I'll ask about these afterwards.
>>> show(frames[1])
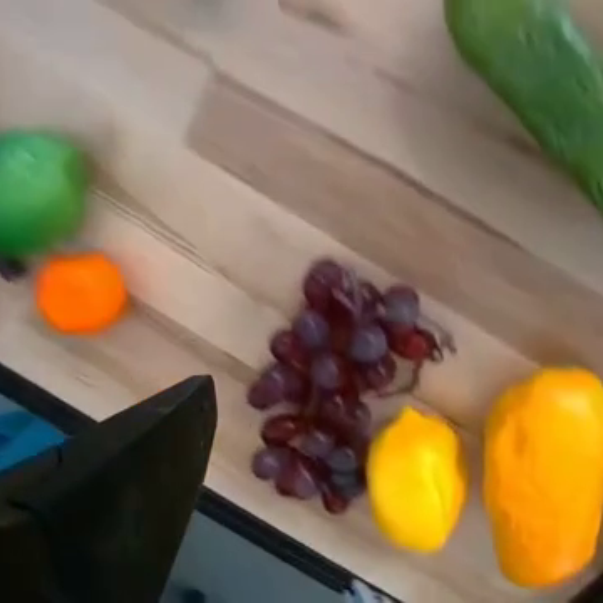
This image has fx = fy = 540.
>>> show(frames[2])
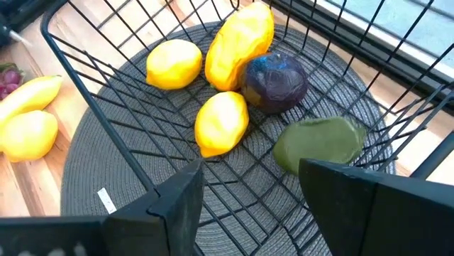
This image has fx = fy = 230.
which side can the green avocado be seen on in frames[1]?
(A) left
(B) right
A
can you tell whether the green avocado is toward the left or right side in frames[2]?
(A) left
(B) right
B
